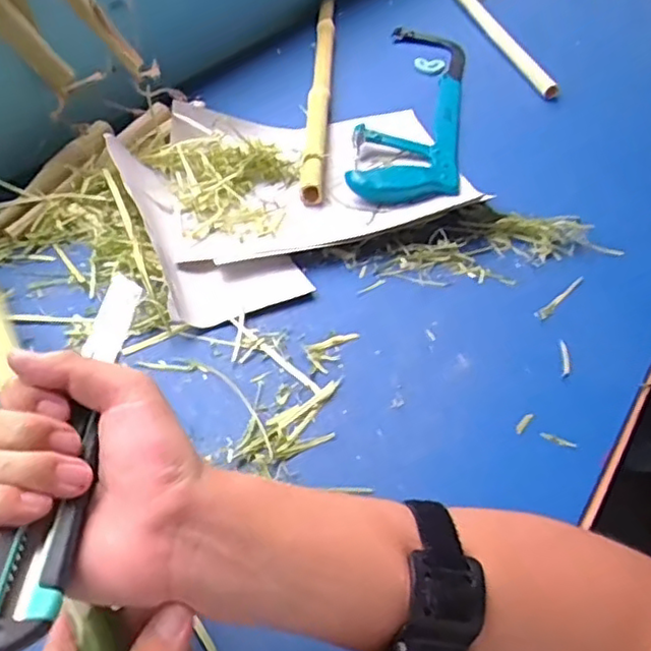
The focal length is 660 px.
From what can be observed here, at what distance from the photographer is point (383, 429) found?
464 millimetres

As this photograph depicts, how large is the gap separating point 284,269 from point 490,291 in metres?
0.177

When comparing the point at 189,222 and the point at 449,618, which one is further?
the point at 189,222

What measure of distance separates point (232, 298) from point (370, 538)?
281 mm

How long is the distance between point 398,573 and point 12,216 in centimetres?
48.0

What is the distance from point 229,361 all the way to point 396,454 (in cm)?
14.4

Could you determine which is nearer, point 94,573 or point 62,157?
point 94,573

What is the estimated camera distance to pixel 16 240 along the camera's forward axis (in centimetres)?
57.4

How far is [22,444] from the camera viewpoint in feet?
0.909

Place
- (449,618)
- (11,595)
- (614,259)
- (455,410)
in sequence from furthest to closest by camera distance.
(614,259) > (455,410) > (449,618) > (11,595)

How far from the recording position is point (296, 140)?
2.322ft

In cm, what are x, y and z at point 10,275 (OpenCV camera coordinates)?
(-27.0, -4.3, 55.2)

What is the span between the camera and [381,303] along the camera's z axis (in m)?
0.554

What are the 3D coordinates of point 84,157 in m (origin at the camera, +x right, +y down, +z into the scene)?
(-0.232, -0.161, 0.627)

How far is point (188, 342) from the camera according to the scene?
51.0 centimetres

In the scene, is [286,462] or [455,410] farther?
[455,410]

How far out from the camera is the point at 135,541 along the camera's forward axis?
0.886 ft

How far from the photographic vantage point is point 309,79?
2.662 feet

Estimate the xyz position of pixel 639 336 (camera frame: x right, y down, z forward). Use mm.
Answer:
(246, 9, 531)

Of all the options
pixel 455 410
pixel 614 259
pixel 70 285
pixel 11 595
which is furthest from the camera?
pixel 614 259

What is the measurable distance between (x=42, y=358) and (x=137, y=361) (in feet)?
0.651

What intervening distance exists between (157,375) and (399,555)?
25.4 cm

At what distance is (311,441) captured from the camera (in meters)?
0.447
